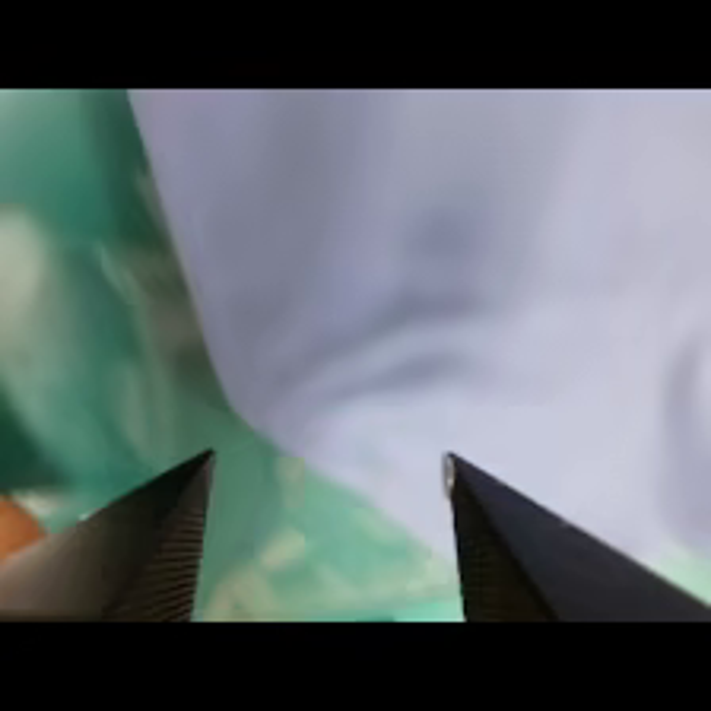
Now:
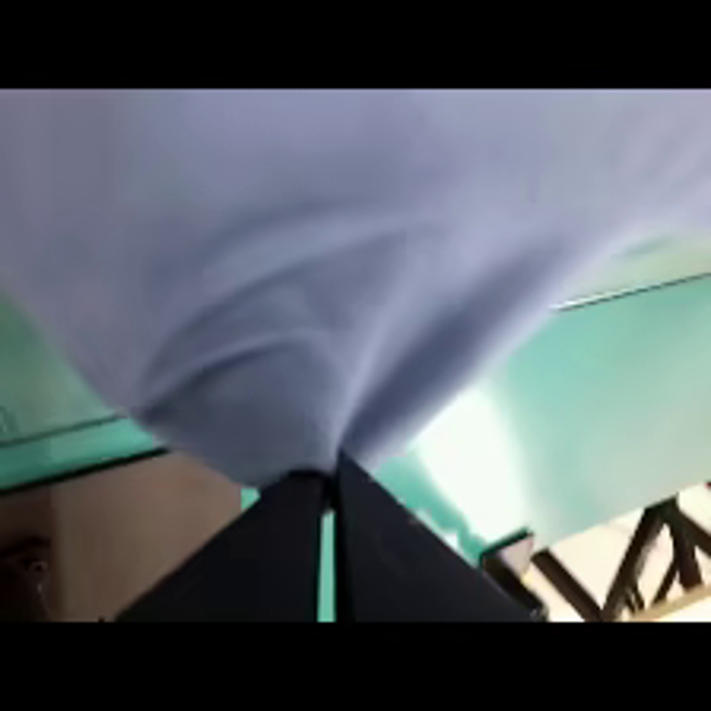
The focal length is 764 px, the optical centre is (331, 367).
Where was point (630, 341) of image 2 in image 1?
out of view
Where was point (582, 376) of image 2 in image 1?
out of view
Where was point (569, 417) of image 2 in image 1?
out of view
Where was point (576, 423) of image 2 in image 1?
out of view
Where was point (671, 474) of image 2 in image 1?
out of view
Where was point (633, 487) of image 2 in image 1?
out of view
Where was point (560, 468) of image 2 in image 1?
out of view
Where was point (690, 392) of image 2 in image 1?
out of view
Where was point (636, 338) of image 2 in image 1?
out of view
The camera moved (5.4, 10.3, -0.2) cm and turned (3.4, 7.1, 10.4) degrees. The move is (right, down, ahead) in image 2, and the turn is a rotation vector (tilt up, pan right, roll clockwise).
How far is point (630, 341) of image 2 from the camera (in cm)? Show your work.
Match in image 1: out of view, so can't triangulate
Estimated depth ~ 43.5 cm
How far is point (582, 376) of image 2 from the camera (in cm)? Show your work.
Match in image 1: out of view, so can't triangulate
Estimated depth ~ 42.9 cm
